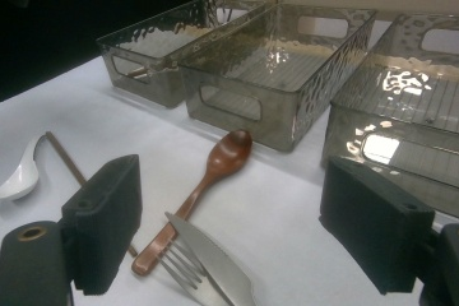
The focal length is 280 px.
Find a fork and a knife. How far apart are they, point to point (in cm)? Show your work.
Fork: pixel (189, 273), depth ≈ 21.6 cm
Knife: pixel (231, 279), depth ≈ 20.2 cm
Gap in the image plane ≈ 3.2 cm
Depth gap = 21.6 - 20.2 = 1.4 cm
Distance = sqrt(gap in the image plane^2 + depth gap^2) = sqrt(3.2^2 + 1.4^2) = 3.5 cm
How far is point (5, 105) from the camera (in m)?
0.468
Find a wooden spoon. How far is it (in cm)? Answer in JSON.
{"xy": [230, 153], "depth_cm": 29.0}
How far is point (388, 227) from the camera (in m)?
0.069
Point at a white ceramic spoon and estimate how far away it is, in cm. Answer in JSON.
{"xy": [19, 184], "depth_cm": 31.6}
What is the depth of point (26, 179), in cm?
32.2
